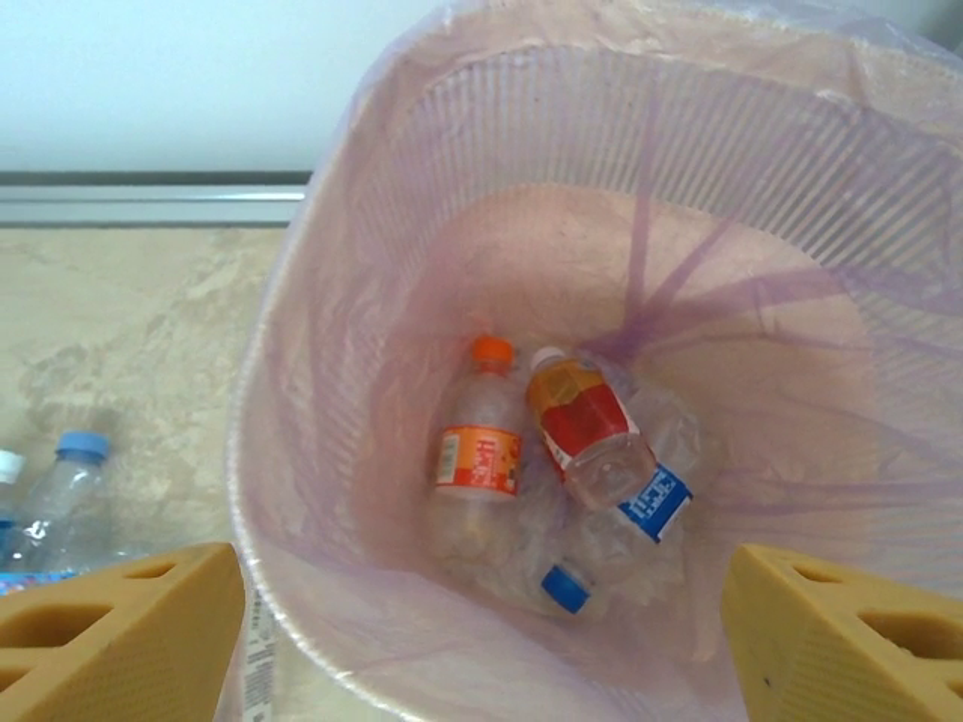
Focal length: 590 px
1. Check the length of the orange-labelled bottle located at (x=479, y=452).
A) 4cm B) 16cm C) 31cm D) 8cm
B
2. Quick check: width of the orange-labelled bottle located at (x=479, y=452)?
A) 5cm B) 9cm
A
3. which of the red-labelled bottle located at (x=587, y=429) and the bin does the camera see from farther away
A) the bin B) the red-labelled bottle
B
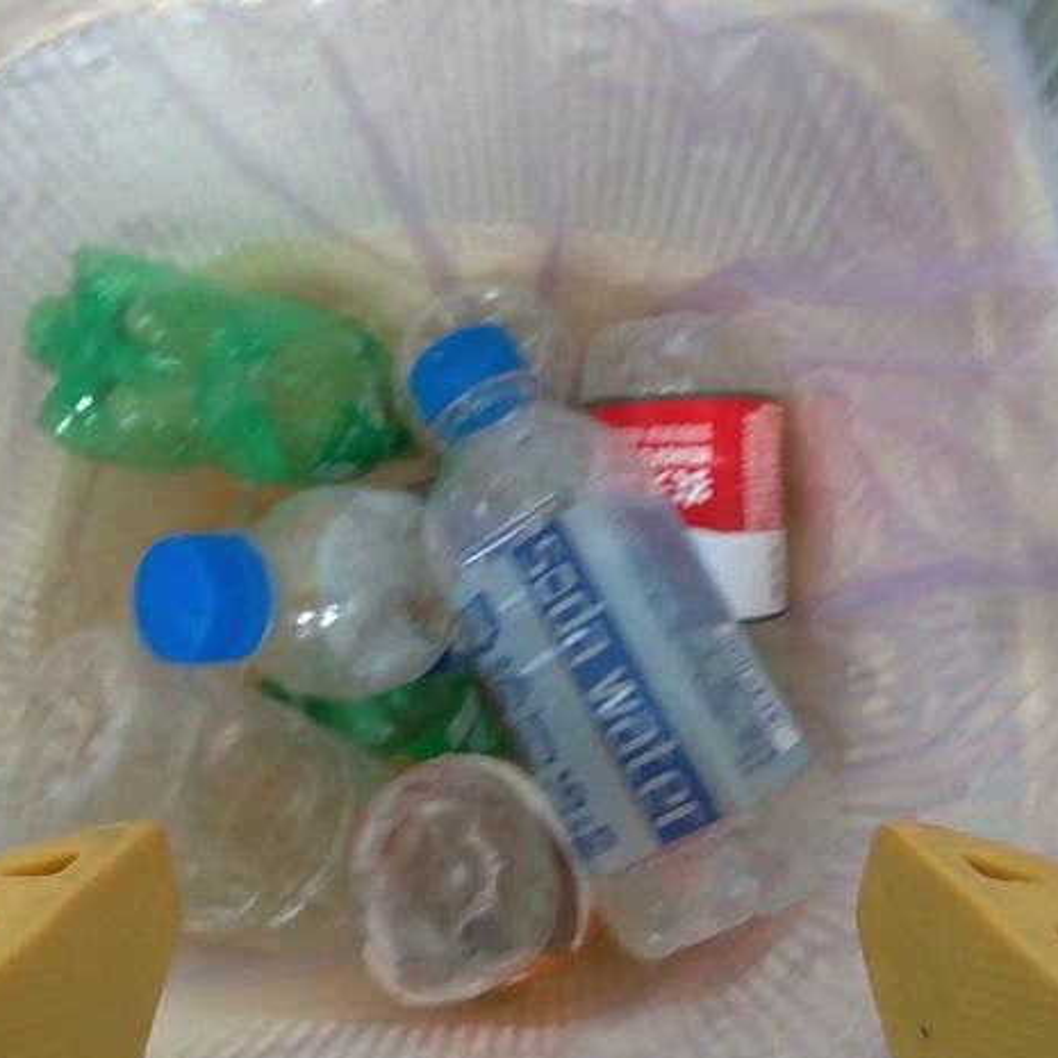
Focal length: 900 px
4. Check the length of the crushed green bottle located at (x=201, y=376).
A) 11cm B) 1cm C) 6cm D) 3cm
A
5. Quick check: width of the crushed green bottle located at (x=201, y=376)?
A) 3cm B) 6cm C) 2cm D) 10cm
B
